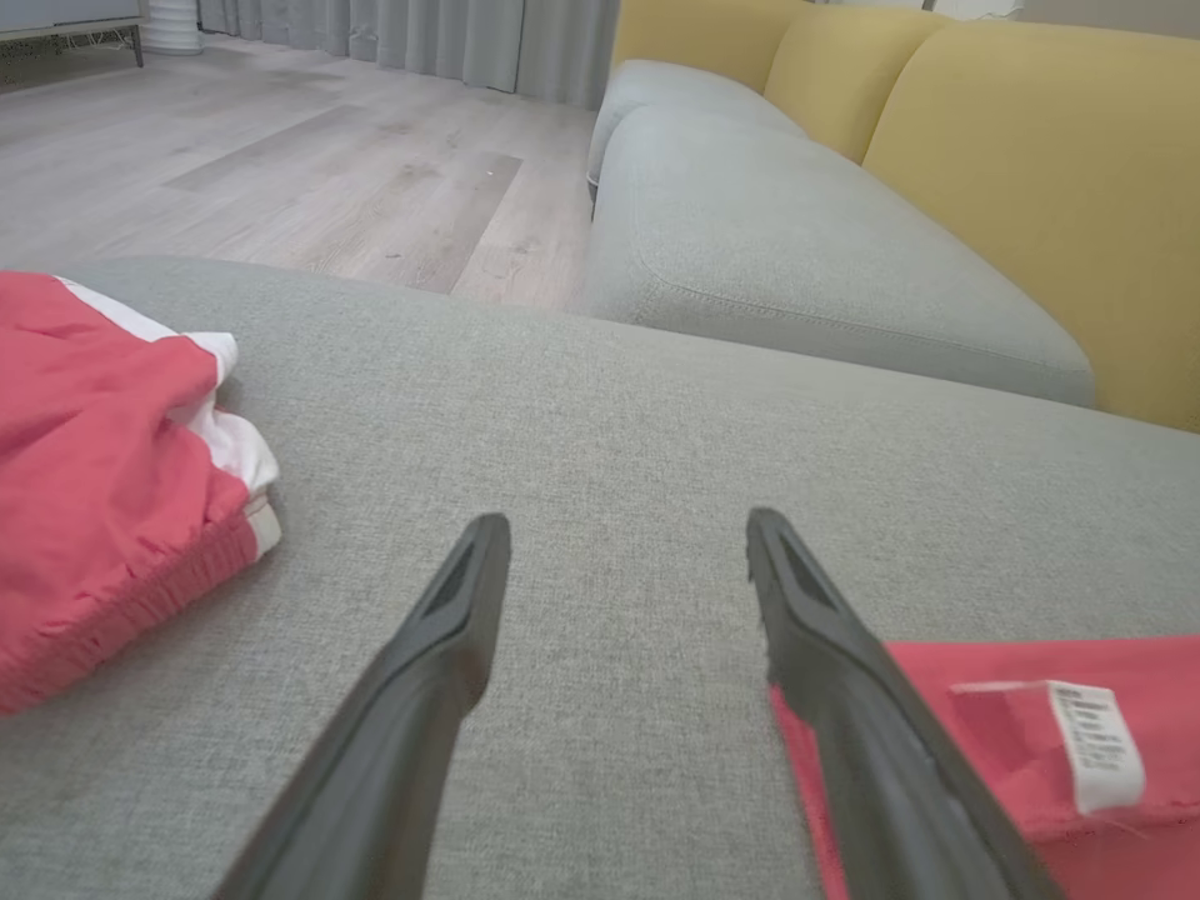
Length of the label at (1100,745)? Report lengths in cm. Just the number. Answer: 3.7
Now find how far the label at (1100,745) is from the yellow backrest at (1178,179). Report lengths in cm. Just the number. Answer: 80.7
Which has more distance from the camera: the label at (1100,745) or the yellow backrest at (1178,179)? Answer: yellow backrest
